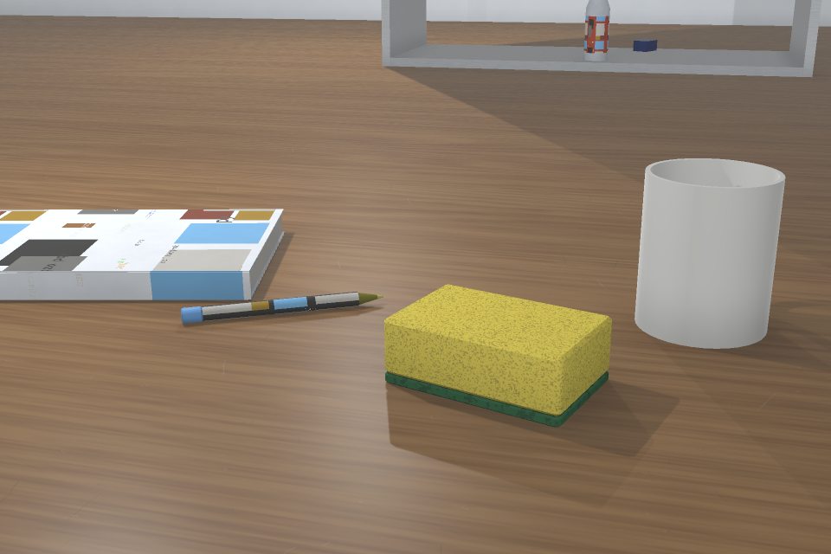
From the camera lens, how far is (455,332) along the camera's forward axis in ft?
1.739

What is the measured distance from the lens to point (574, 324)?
0.541 m

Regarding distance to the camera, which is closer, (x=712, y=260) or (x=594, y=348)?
(x=594, y=348)

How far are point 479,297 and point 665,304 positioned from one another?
0.123m

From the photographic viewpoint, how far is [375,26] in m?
3.013

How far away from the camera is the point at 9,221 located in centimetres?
82.0

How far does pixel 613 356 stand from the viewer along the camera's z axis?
0.598 meters

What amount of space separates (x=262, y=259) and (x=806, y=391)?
1.333 ft

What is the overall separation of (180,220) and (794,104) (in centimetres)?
107.8

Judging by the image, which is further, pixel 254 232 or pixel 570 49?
pixel 570 49

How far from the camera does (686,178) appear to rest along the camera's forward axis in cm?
65.5

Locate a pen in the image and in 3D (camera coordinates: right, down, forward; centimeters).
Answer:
(275,306), at (-9.5, 2.0, 66.3)

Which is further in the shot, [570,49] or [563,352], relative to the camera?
[570,49]

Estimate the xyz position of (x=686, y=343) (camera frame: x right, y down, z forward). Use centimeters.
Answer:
(17.1, 4.2, 61.1)

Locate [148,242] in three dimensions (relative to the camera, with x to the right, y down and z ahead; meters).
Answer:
(-0.208, -0.027, 0.758)

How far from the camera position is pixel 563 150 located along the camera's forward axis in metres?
1.193

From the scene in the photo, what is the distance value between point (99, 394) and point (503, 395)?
0.749 ft

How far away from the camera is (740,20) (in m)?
2.961
